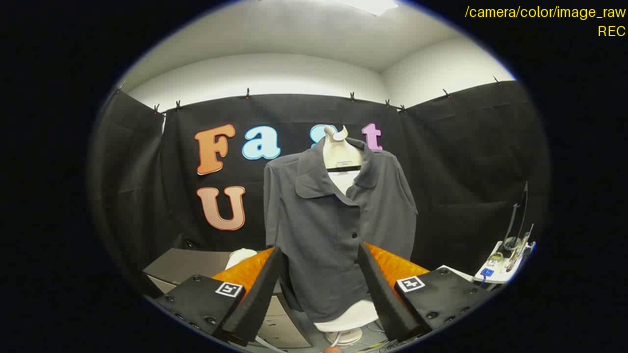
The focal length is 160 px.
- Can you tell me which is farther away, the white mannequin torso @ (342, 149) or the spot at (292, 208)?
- The white mannequin torso @ (342, 149)
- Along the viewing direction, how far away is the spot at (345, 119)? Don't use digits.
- One hundred fourteen centimetres
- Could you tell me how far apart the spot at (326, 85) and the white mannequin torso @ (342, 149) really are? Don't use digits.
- One hundred twenty-one centimetres
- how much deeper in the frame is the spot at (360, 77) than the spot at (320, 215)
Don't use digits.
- Ninety-eight centimetres
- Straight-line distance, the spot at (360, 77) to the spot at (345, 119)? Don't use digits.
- Eighty-six centimetres
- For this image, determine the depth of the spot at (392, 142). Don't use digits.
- One hundred twenty-four centimetres
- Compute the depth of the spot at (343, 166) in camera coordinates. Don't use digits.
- Forty-three centimetres
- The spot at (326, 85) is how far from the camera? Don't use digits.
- One hundred twenty-three centimetres
